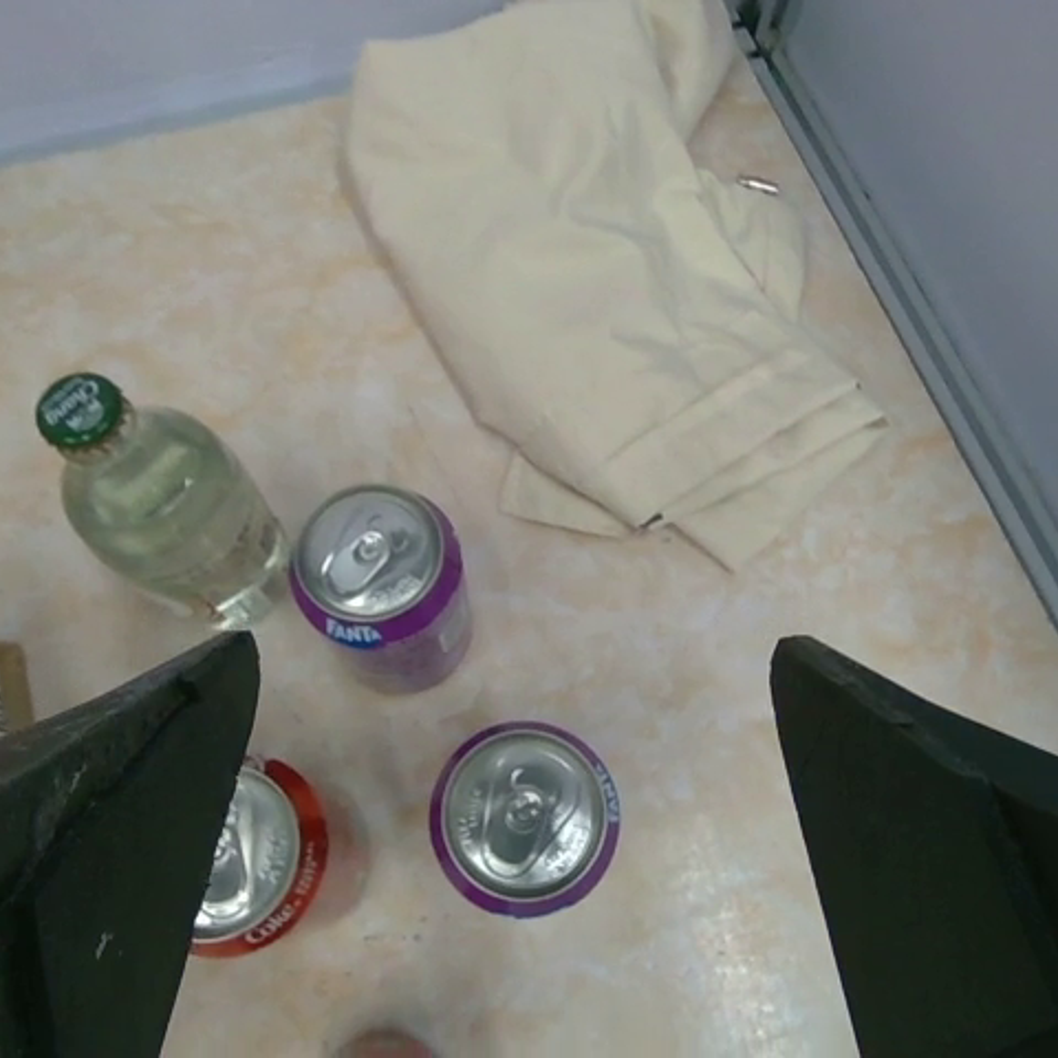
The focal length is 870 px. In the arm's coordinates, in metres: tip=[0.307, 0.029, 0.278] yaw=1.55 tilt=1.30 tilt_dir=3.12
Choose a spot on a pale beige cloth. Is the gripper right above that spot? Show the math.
Pale beige cloth: at (605, 292)
Where the gripper would land: (522, 783)
Offset right in the picture ≈ 0.039 m
Offset up in the picture ≈ 0.253 m
Picture right, in the arm's axes = (cos(yaw), sin(yaw)) = (cos(1.55), sin(1.55)) = (0.021, 1.000)
Picture up, in the arm's axes = (-sin(yaw), cos(yaw)) = (-1.000, 0.021)
Move = offset right × picture right + offset up × picture up = 0.039 × (0.021, 1.000) + 0.253 × (-1.000, 0.021) = (-0.252, 0.044) m
New position = tip + move = (0.307, 0.029) + (-0.252, 0.044) = (0.055, 0.073) m
Distance to move = √((-0.252)² + 0.044²) = 0.256 m
Lined up (within 0.02 m)? 0.256 ≥ 0.02, so no
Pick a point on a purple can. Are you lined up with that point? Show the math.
Purple can: at (378, 563)
Where the gripper would land: (522, 783)
Offset right in the picture ≈ -0.053 m
Offset up in the picture ≈ 0.077 m
Picture right, in the arm's axes = (cos(yaw), sin(yaw)) = (cos(1.55), sin(1.55)) = (0.021, 1.000)
Picture up, in the arm's axes = (-sin(yaw), cos(yaw)) = (-1.000, 0.021)
Move = offset right × picture right + offset up × picture up = -0.053 × (0.021, 1.000) + 0.077 × (-1.000, 0.021) = (-0.078, -0.051) m
New position = tip + move = (0.307, 0.029) + (-0.078, -0.051) = (0.229, -0.022) m
Distance to move = √((-0.078)² + (-0.051)²) = 0.093 m
Lined up (within 0.02 m)? 0.093 ≥ 0.02, so no
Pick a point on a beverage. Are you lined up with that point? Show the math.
Beverage: at (164, 501)
Where the gripper would land: (522, 783)
Offset right in the picture ≈ -0.129 m
Offset up in the picture ≈ 0.095 m
Picture right, in the arm's axes = (cos(yaw), sin(yaw)) = (cos(1.55), sin(1.55)) = (0.021, 1.000)
Picture up, in the arm's axes = (-sin(yaw), cos(yaw)) = (-1.000, 0.021)
Move = offset right × picture right + offset up × picture up = -0.129 × (0.021, 1.000) + 0.095 × (-1.000, 0.021) = (-0.098, -0.127) m
New position = tip + move = (0.307, 0.029) + (-0.098, -0.127) = (0.209, -0.098) m
Distance to move = √((-0.098)² + (-0.127)²) = 0.160 m
Lined up (within 0.02 m)? 0.160 ≥ 0.02, so no
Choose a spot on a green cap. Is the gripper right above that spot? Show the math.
Green cap: at (84, 406)
Where the gripper would land: (522, 783)
Offset right in the picture ≈ -0.139 m
Offset up in the picture ≈ 0.106 m
Picture right, in the arm's axes = (cos(yaw), sin(yaw)) = (cos(1.55), sin(1.55)) = (0.021, 1.000)
Picture up, in the arm's axes = (-sin(yaw), cos(yaw)) = (-1.000, 0.021)
Move = offset right × picture right + offset up × picture up = -0.139 × (0.021, 1.000) + 0.106 × (-1.000, 0.021) = (-0.109, -0.137) m
New position = tip + move = (0.307, 0.029) + (-0.109, -0.137) = (0.198, -0.108) m
Distance to move = √((-0.109)² + (-0.137)²) = 0.175 m
Lined up (within 0.02 m)? 0.175 ≥ 0.02, so no
